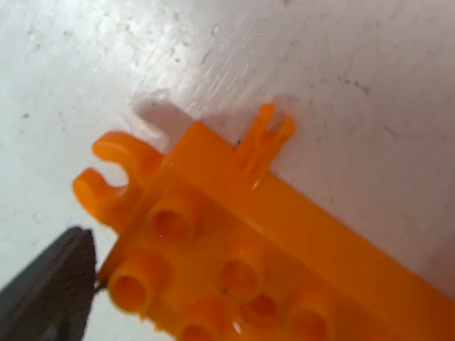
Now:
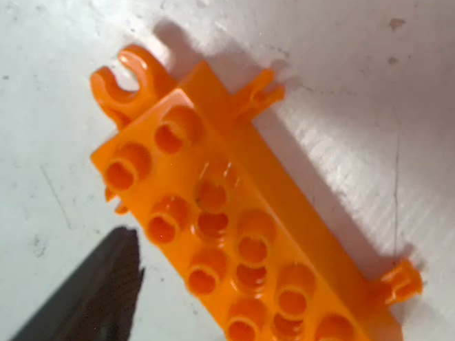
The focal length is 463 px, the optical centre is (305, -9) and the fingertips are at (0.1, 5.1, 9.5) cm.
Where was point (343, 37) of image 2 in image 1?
[436, 69]
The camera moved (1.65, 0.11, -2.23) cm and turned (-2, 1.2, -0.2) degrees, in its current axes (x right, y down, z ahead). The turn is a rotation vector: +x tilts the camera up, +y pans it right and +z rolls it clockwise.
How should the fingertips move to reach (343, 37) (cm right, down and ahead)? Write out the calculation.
Match in image 1: (436, 69)
Lens distortion: small
Corrected for the turn = (436, 69) rotated by (2, -1.2, 0.2) degrees = (425, 53)
Disparity in x = 425 − 343 = 82 px
Pixels from centre = 425 − 305 = 120 px
Depth = (focal length × move right − pixels from centre × move ahead) ÷ disparity = (463 × 1.65 − 120 × (-2.23)) ÷ 82 = (763.95 − (-267.6)) ÷ 82 = 1031.55 ÷ 82 = 12.6 cm
Right of the camera = (x − centre x) × depth ÷ focal length = (343 − 305) × 12.6 ÷ 463 = 1.0 cm
Down from the camera = (y − centre y) × depth ÷ focal length = (37 − (-9)) × 12.6 ÷ 463 = 1.3 cm
Offset = (right, down, depth) − fingertips = (1.0, 1.3, 12.6) − (0.1, 5.1, 9.5) = (0.9, -3.8, 3.1) cm
Would the fingertips close on that exact spot? no
